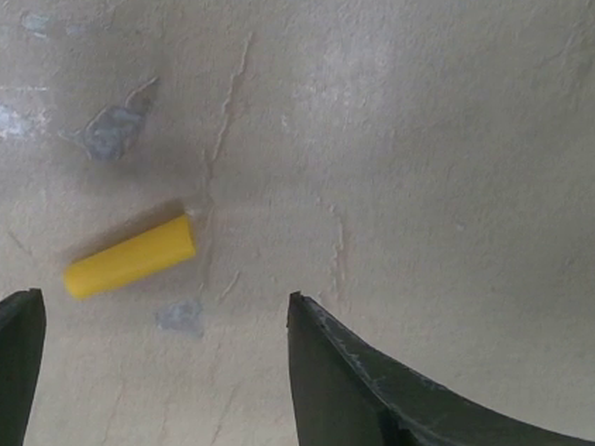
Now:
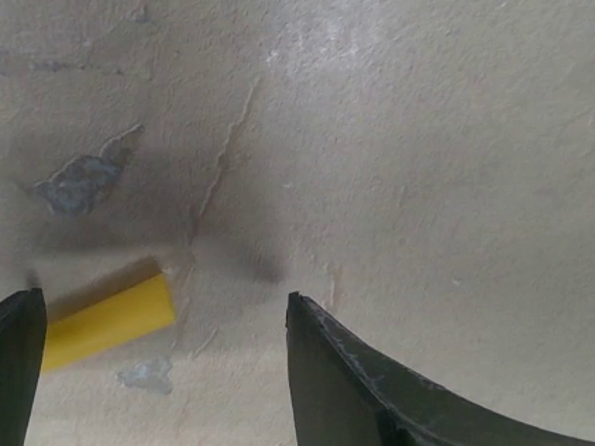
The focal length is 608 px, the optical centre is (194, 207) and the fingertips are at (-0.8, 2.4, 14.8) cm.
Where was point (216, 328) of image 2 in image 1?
[238, 270]
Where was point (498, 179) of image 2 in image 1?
[483, 122]
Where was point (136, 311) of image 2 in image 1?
[165, 249]
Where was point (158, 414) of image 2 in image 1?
[193, 358]
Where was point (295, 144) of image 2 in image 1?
[290, 92]
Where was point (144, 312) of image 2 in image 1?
[173, 251]
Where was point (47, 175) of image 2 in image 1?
[84, 124]
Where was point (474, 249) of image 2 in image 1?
[472, 192]
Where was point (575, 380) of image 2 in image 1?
out of view
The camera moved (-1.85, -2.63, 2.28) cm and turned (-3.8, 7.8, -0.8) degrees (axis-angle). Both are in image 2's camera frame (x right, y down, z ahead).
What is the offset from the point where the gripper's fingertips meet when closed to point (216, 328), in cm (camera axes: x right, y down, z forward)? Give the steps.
Same point in image 1: (238, 270)
Lens distortion: small
Corrected for the turn = (238, 270) rotated by (3.8, -7.8, 0.8) degrees = (154, 229)
Disparity in y = 229 - 328 = -99 px
Pixels from centre = 229 - 207 = 22 px
Depth = (focal length × move down - pixels from centre × move ahead) / disparity = (608 × (-2.63) - 22 × 2.28) / (-99) = (-1599.04 - 50.16) / (-99) = -1649.2 / (-99) = 16.7 cm
Right of the camera = (x - centre x) × depth / focal length = (216 - 194) × 16.7 / 608 = 0.6 cm
Down from the camera = (y - centre y) × depth / focal length = (328 - 207) × 16.7 / 608 = 3.3 cm
Offset = (right, down, depth) - fingertips = (0.6, 3.3, 16.7) - (-0.8, 2.4, 14.8) = (1.4, 0.9, 1.9) cm
Between the fingers? no
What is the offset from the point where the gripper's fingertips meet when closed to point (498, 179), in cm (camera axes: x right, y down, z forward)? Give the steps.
Same point in image 1: (483, 122)
Lens distortion: small
Corrected for the turn = (483, 122) rotated by (3.8, -7.8, 0.8) degrees = (391, 89)
Disparity in x = 391 - 498 = -107 px
Pixels from centre = 391 - 194 = 197 px
Depth = (focal length × move right - pixels from centre × move ahead) / disparity = (608 × (-1.85) - 197 × 2.28) / (-107) = (-1124.8 - 449.16) / (-107) = -1573.96 / (-107) = 14.7 cm
Right of the camera = (x - centre x) × depth / focal length = (498 - 194) × 14.7 / 608 = 7.4 cm
Down from the camera = (y - centre y) × depth / focal length = (179 - 207) × 14.7 / 608 = -0.7 cm
Offset = (right, down, depth) - fingertips = (7.4, -0.7, 14.7) - (-0.8, 2.4, 14.8) = (8.2, -3.1, -0.1) cm
Between the fingers? no
